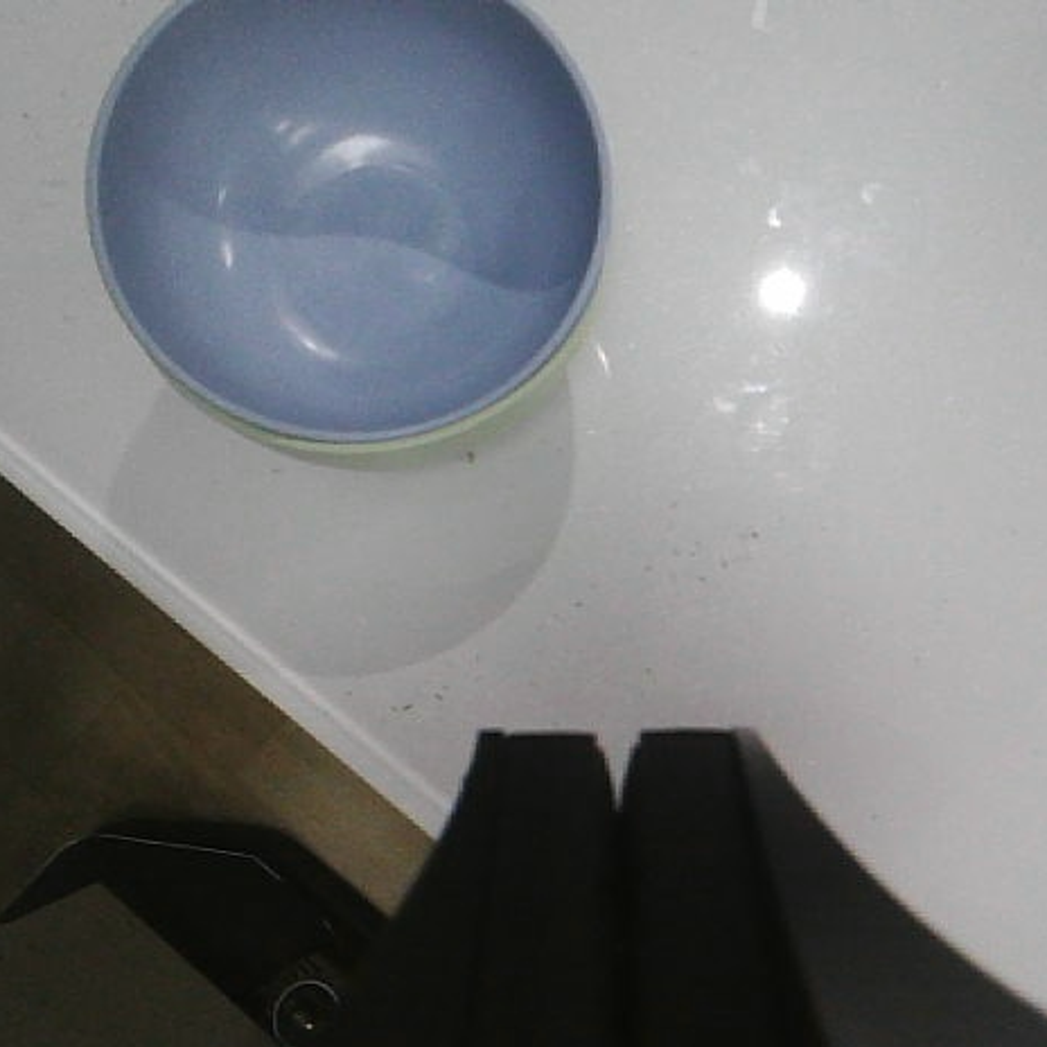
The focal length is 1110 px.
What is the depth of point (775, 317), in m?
0.364
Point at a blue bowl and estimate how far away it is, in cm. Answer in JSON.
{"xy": [346, 192], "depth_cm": 34.9}
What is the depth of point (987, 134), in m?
0.390
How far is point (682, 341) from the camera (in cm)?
36.1
